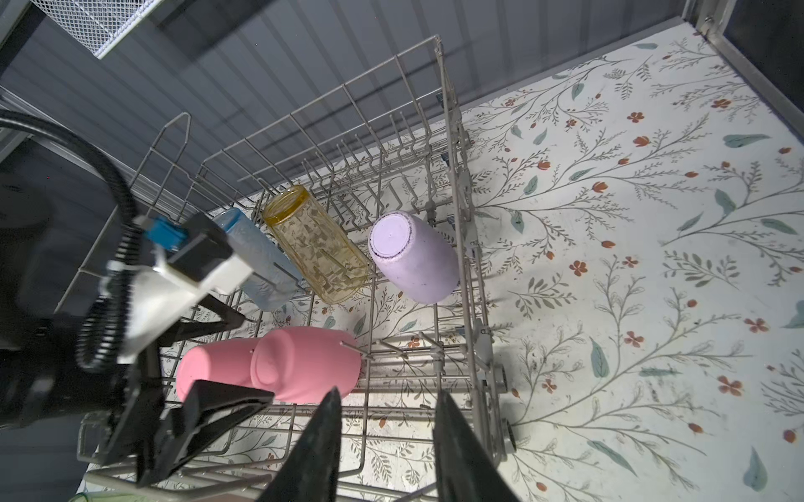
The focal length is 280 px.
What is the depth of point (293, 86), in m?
0.546
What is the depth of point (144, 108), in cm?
60.1
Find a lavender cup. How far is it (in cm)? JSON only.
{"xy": [411, 253], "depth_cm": 25.5}
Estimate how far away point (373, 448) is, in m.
0.329
